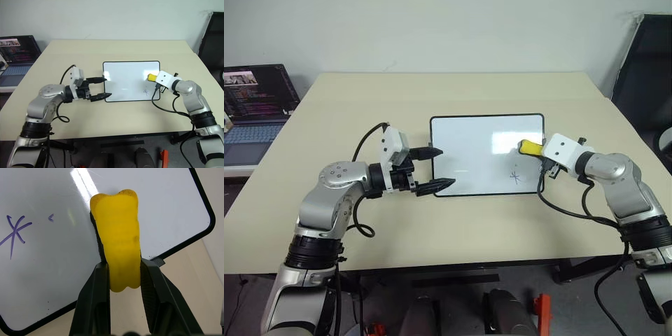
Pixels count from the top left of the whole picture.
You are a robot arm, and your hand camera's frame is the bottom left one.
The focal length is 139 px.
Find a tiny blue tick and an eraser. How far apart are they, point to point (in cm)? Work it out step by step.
Tiny blue tick: at (49, 218), depth ≈ 11.1 cm
Eraser: at (118, 248), depth ≈ 8.9 cm
Gap in the image plane ≈ 6.0 cm
Depth gap = 11.1 − 8.9 = 2.2 cm
Distance = √(gap in the image plane² + depth gap²) = √(6.0² + 2.2²) = 6.4 cm
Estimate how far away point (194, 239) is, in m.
0.130
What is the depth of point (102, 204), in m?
0.088
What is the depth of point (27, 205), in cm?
10.9
